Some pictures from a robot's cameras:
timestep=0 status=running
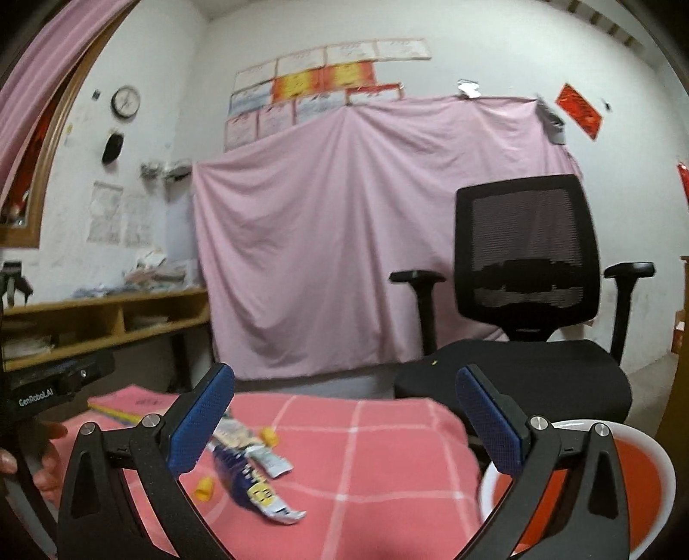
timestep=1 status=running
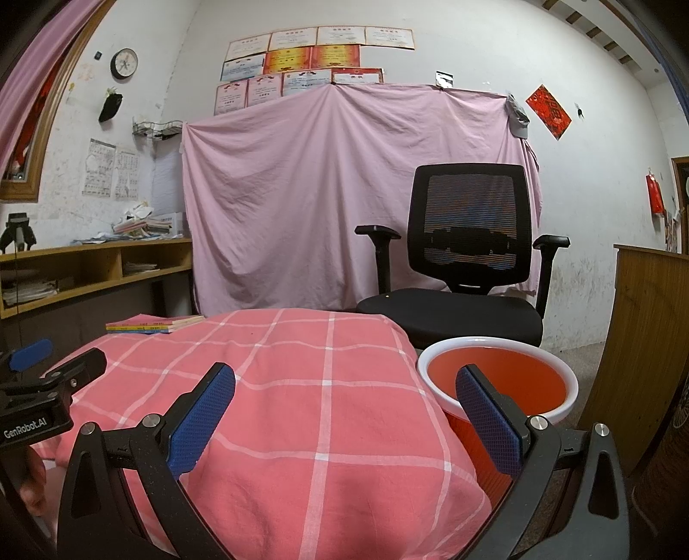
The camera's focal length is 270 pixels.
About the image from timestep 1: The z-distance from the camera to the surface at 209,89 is forty-two inches.
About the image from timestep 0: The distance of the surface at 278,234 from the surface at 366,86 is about thirty-three inches.
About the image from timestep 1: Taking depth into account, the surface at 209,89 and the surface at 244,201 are thirty-two inches apart.
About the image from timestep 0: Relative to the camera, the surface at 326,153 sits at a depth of forty-one inches.
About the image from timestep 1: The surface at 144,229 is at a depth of thirty-five inches.
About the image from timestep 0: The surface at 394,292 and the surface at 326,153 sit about twenty-six inches from each other.
